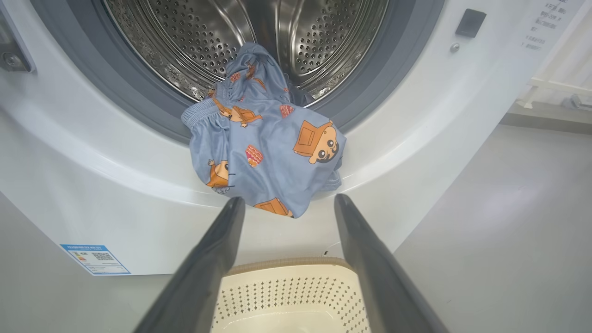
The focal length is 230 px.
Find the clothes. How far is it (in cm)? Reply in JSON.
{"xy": [289, 200], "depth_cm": 22.1}
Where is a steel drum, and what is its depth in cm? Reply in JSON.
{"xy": [323, 37], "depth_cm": 49.6}
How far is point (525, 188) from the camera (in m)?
0.728
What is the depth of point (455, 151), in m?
0.263
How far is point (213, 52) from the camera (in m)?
0.472
